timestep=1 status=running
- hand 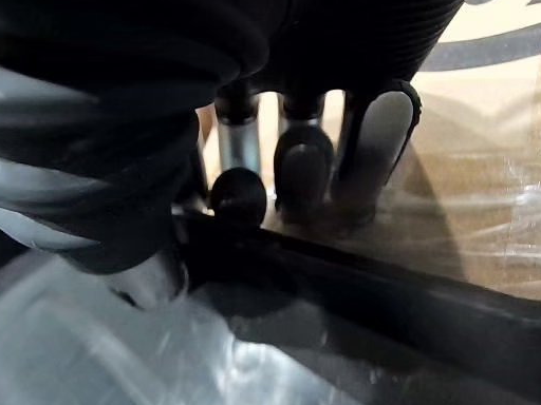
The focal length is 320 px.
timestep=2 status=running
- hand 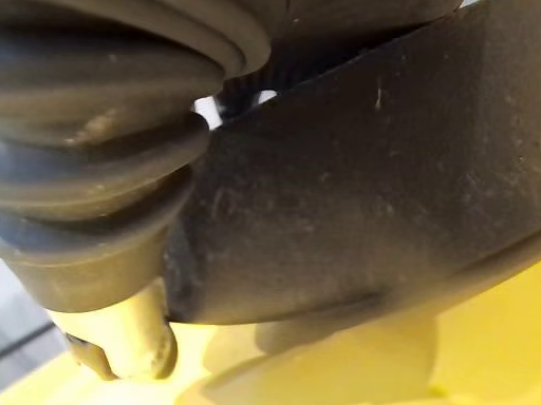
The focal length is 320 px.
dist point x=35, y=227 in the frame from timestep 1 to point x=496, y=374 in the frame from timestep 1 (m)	0.113
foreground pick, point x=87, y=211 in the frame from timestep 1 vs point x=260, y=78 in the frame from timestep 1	point x=87, y=211 in the frame from timestep 1
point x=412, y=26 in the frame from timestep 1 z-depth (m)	0.078
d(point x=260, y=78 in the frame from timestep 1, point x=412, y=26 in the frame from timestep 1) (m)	0.040
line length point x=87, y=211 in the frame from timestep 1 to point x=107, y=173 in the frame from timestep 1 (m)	0.010
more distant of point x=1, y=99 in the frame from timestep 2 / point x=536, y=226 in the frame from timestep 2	point x=536, y=226 in the frame from timestep 2
